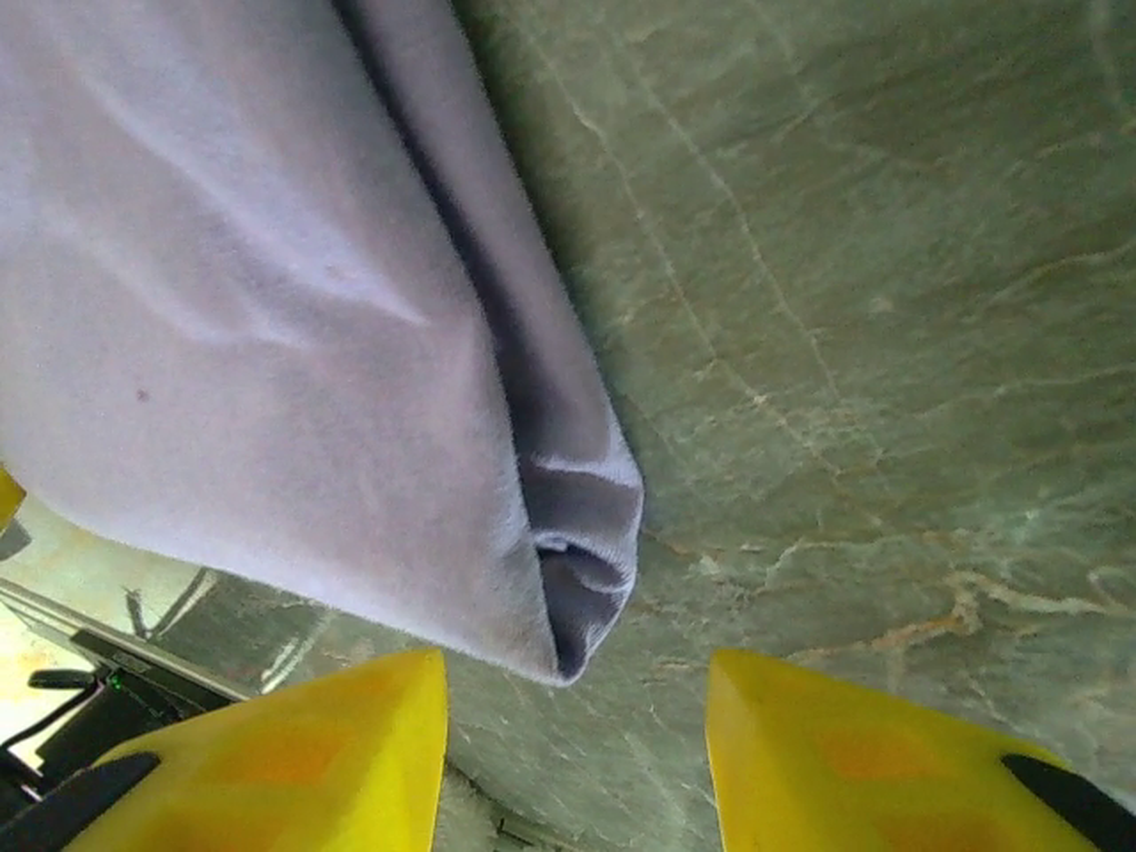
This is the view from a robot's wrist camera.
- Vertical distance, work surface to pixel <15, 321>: 15 mm
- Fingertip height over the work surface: 23 mm
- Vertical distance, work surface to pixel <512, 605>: 18 mm
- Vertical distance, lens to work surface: 63 mm
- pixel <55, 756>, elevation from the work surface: 63 mm
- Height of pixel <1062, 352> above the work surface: 0 mm
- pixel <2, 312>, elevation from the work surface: 15 mm
